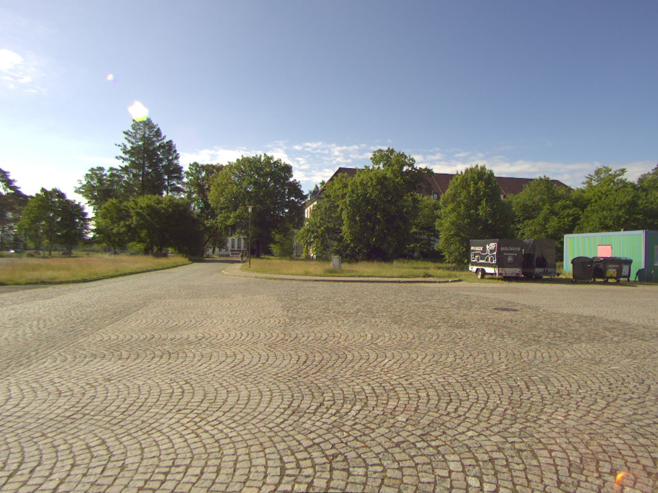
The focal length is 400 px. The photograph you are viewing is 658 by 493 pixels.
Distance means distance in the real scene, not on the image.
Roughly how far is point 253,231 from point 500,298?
60.2 metres

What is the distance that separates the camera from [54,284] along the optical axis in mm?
18127

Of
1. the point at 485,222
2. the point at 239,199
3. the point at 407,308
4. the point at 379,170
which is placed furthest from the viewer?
the point at 239,199

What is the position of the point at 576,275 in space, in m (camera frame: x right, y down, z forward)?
(13.57, 1.52, 22.16)

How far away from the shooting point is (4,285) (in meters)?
16.7

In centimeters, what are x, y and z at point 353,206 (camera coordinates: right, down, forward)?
(264, -419, 4353)

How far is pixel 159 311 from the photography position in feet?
32.6

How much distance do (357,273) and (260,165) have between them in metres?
49.0

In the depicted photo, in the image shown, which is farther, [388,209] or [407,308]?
[388,209]

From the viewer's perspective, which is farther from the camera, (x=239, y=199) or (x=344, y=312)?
(x=239, y=199)

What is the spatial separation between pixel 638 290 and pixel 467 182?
3473 cm

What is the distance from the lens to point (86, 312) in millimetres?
9388

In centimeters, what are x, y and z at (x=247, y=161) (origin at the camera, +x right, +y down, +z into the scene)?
(-1376, -1384, 6878)

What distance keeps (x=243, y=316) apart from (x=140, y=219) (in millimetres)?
64451

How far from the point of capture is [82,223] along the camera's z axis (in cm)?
7043

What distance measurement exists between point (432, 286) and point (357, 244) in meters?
22.3

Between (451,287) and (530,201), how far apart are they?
5978 centimetres

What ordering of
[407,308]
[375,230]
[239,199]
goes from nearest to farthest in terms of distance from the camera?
[407,308] → [375,230] → [239,199]

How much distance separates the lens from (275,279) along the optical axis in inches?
847

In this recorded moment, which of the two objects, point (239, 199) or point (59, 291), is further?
point (239, 199)

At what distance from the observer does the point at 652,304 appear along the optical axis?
12496mm

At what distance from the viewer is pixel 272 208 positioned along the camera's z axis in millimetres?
67264

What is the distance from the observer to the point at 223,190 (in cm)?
7178
